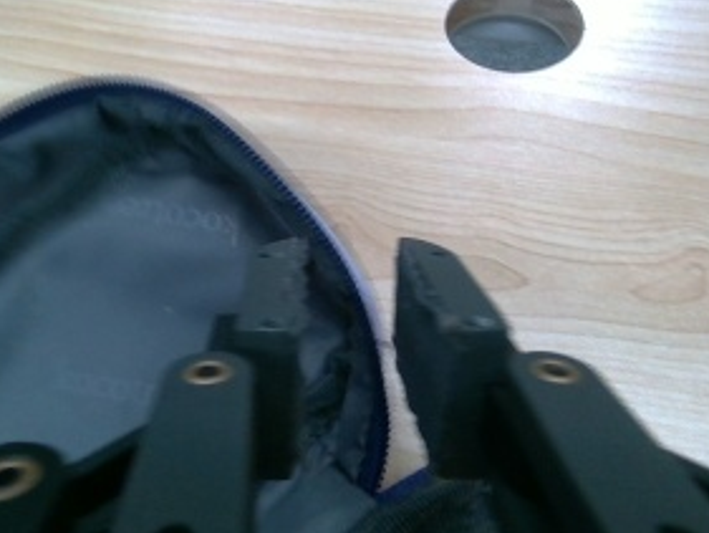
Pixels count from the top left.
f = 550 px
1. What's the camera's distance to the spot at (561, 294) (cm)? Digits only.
16.4
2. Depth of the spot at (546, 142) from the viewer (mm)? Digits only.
188
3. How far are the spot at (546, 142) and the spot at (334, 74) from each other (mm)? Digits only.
81
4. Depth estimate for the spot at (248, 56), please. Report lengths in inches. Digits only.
8.4
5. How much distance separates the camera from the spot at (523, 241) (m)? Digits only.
0.172
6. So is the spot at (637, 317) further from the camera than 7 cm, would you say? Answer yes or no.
yes
